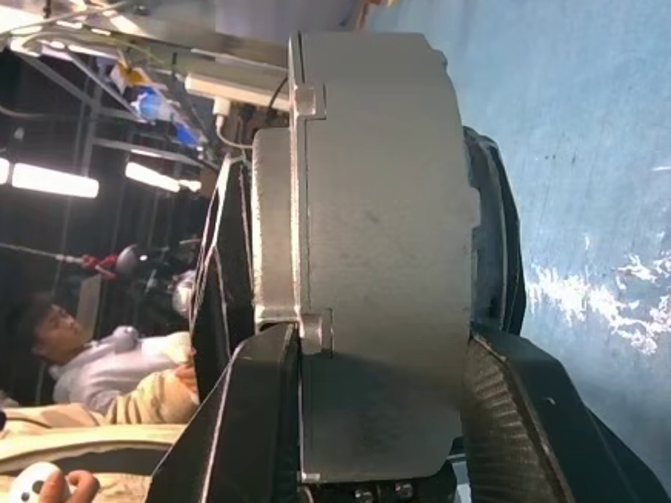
I'm wondering how far the motor housing @ (367, 242) is from the white controller @ (26, 493). In m, please. Return JSON. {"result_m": 0.697}
distance camera the surface at (447, 113)
In m, please. Return JSON. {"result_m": 0.098}
Compute the depth of the motor housing @ (367, 242) in camera coordinates. In m, please. Return JSON. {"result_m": 0.089}
What is the distance between the surface at (447, 113) and the surface at (379, 297), measured point to point? In m, please. Return JSON. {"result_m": 0.032}
The surface at (407, 396) is how far from the camera? In m, please. Return JSON. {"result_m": 0.094}
Depth order question: does the white controller @ (26, 493) come after the surface at (79, 28) going away from the camera? Return JSON. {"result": false}
Figure out the depth difference between the surface at (594, 189) and the closer surface at (379, 297)
In m, please. Return JSON. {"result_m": 0.136}
Tell me the distance from the viewpoint to the surface at (307, 356). In m, please. Return JSON. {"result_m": 0.090}
